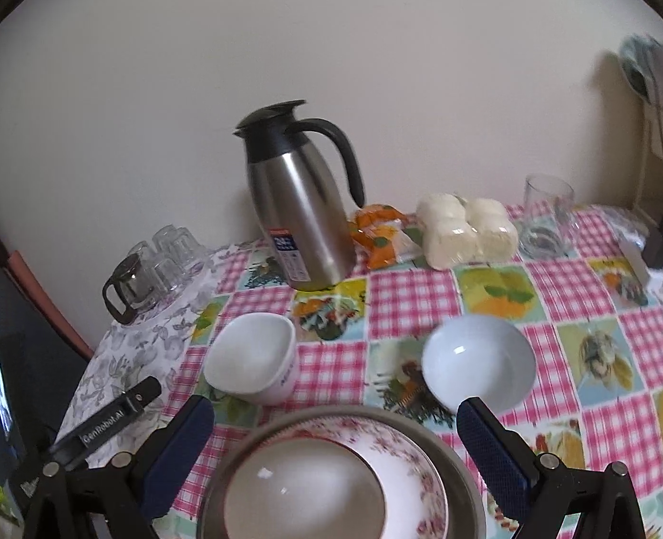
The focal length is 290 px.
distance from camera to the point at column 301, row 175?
Approx. 36.7 cm
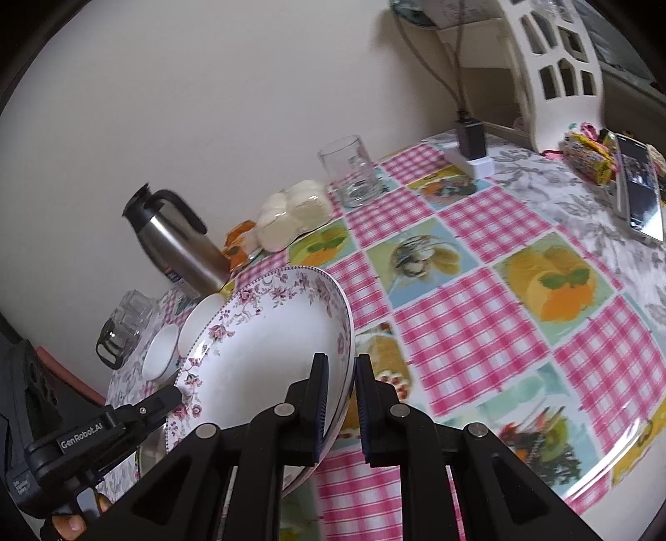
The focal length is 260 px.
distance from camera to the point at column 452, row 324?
Approx. 23.6 cm
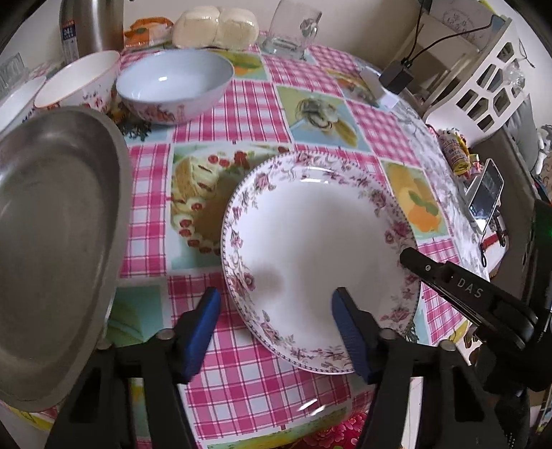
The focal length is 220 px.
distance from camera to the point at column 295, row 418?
Approx. 11.6 cm
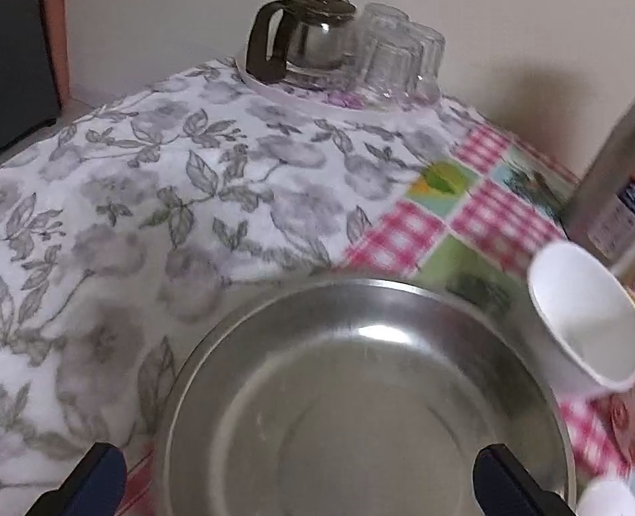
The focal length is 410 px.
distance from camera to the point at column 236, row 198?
Approx. 33.1 cm
